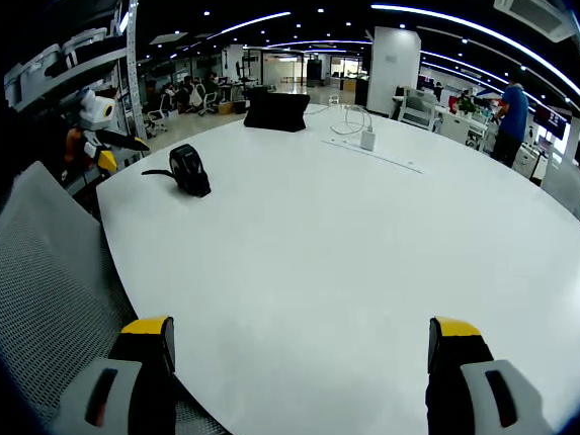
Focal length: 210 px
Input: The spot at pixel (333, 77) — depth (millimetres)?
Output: 5300 millimetres
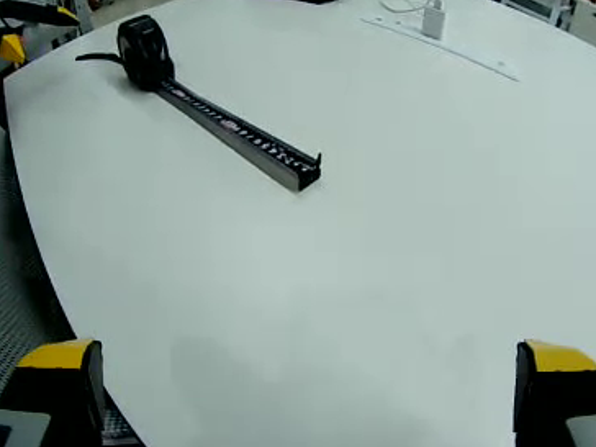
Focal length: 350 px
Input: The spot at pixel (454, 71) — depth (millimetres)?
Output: 411 millimetres
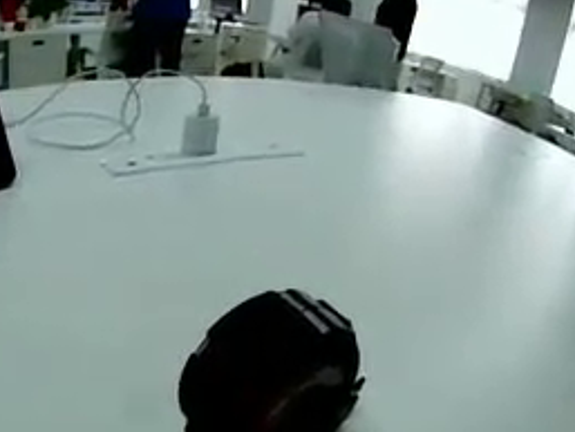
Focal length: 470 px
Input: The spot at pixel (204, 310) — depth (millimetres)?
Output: 325 millimetres
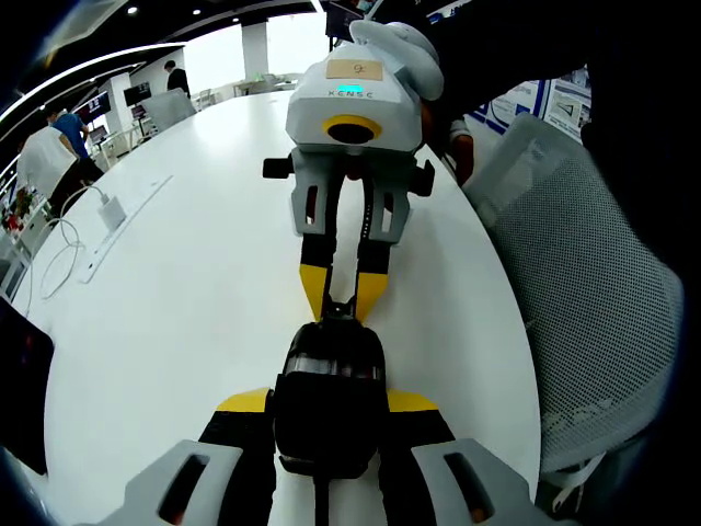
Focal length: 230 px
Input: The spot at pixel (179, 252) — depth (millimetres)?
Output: 234 millimetres
